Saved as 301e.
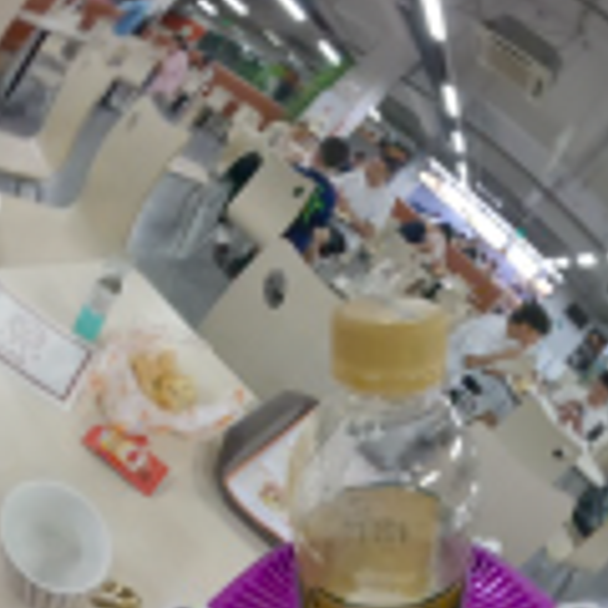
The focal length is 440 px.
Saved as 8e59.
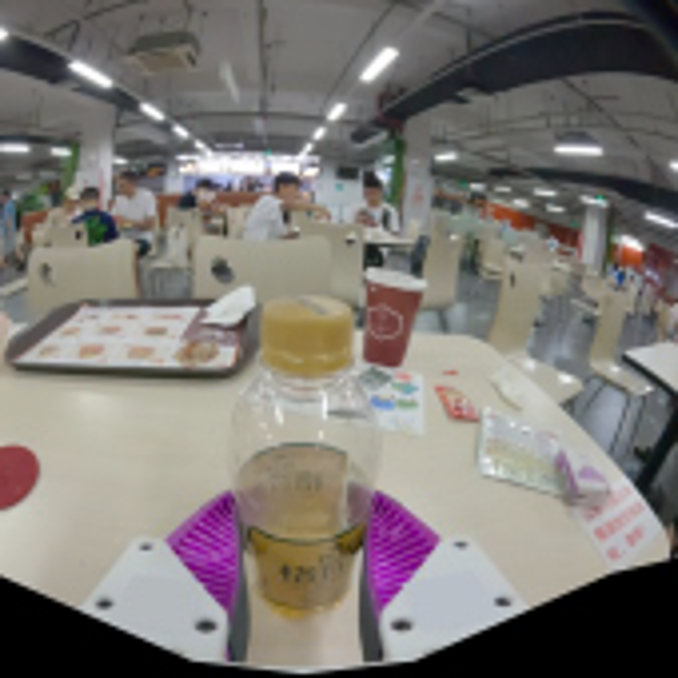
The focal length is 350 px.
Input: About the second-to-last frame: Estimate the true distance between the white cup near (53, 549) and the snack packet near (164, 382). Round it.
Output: Approx. 23 centimetres.
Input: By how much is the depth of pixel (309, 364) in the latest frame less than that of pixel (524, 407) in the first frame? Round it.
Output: 149 centimetres.
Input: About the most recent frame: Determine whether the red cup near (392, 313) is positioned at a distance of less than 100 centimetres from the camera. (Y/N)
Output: Y.
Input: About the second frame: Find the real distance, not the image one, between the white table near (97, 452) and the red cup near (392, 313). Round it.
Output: Approx. 39 centimetres.
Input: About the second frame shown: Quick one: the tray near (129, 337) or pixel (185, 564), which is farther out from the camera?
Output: The tray near (129, 337).
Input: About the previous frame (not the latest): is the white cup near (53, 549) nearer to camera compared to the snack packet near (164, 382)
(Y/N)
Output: Y.
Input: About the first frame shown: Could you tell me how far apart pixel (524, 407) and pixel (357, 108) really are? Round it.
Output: Approx. 577 centimetres.
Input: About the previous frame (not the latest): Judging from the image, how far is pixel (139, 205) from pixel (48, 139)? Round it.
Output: Approx. 78 centimetres.
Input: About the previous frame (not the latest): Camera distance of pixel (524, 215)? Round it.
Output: Approx. 709 centimetres.
